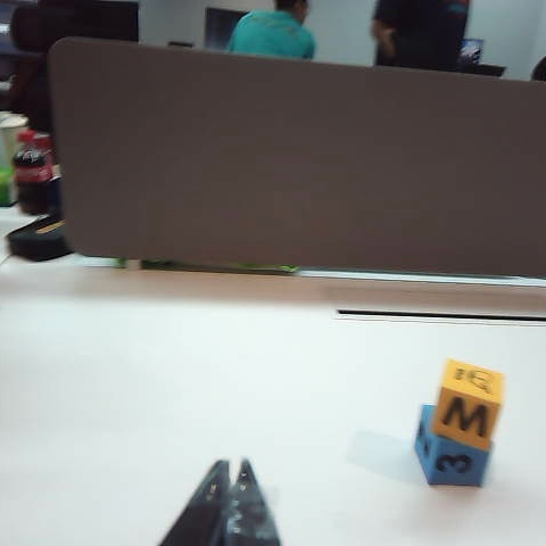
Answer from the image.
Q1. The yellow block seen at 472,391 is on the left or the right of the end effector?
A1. right

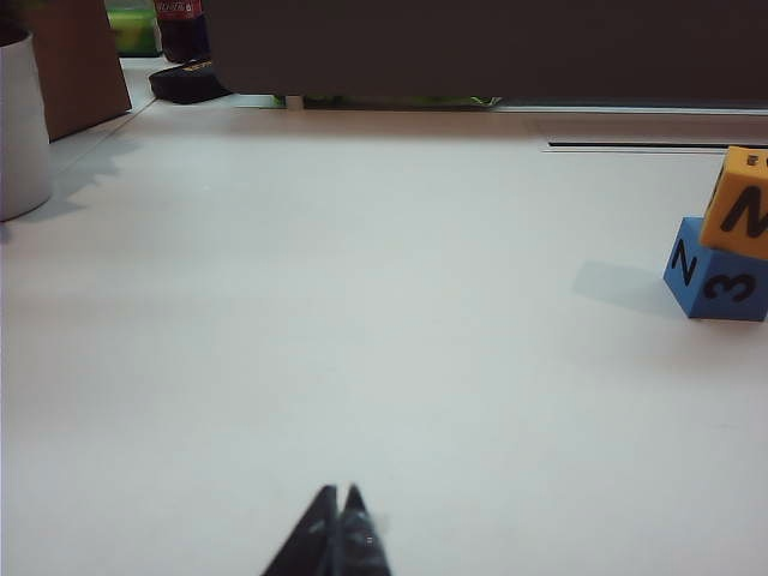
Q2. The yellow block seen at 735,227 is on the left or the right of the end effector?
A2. right

